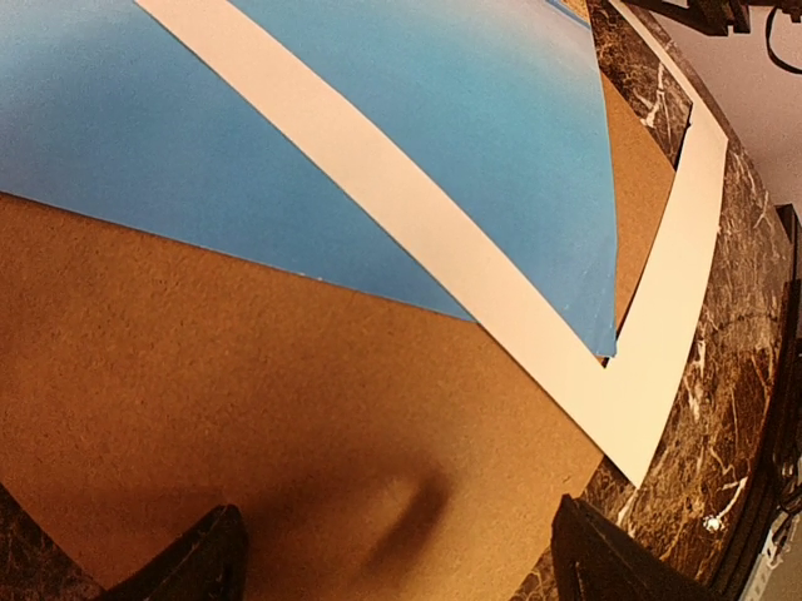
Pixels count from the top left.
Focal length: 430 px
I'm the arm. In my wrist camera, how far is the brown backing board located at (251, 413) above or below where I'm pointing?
Up: 1.9 cm.
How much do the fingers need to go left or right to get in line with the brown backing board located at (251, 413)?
Left: 3.8 cm.
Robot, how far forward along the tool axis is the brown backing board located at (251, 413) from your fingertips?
About 2.0 cm.
